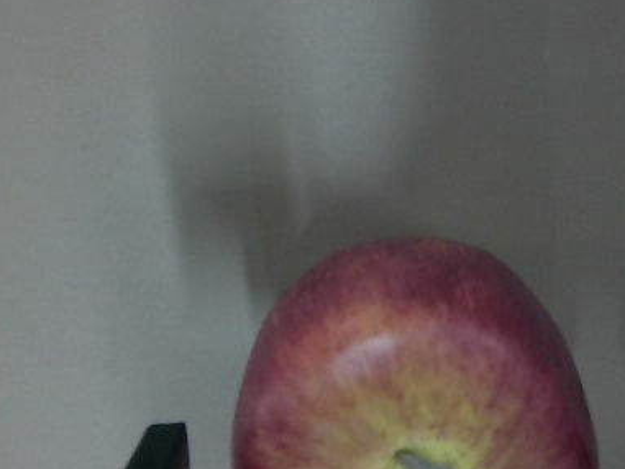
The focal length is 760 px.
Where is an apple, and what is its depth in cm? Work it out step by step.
Pixel: (412, 422)
Edge pixels: (240, 396), (583, 396)
Span in the image = 583 - 240 = 343 px
Physical span ~ 6.3 cm
Distance from the camera = focal length * physical span / span in the image = 760 * 6.3 / 343 = 14.0 cm
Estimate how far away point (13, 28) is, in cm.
18.8
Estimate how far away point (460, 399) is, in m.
0.130
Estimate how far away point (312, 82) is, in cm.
18.4
